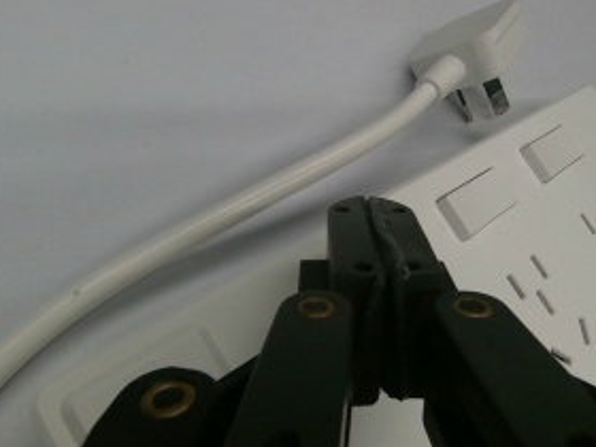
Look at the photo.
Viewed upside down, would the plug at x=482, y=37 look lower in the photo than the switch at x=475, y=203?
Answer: yes
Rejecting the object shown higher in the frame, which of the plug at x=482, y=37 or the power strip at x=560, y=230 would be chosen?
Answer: the power strip
